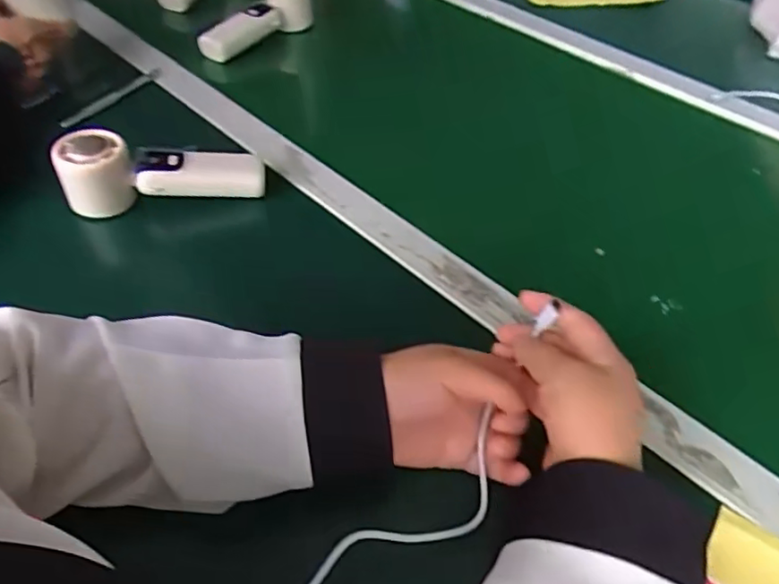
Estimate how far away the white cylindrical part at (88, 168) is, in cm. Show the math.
Edges: (93, 127), (93, 219)
Real size ≈ 7.8 cm
Size in pixels = 219 - 127 = 92 px
Focal length ≈ 610 px
Distance from the camera = focal length × real size / size in pixels = 610 × 7.8 / 92 = 51.7 cm
